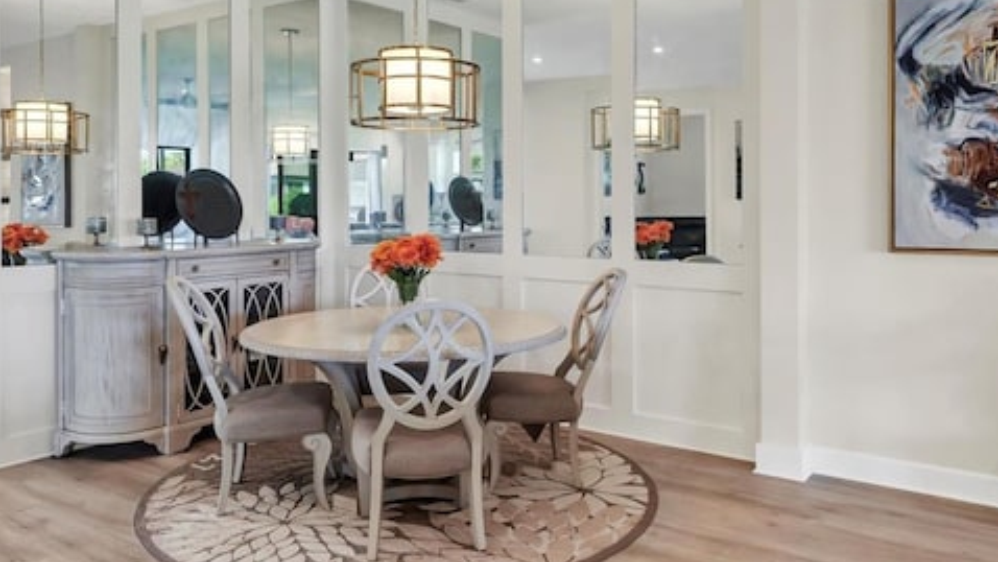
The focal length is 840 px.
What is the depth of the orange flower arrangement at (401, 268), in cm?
343.8
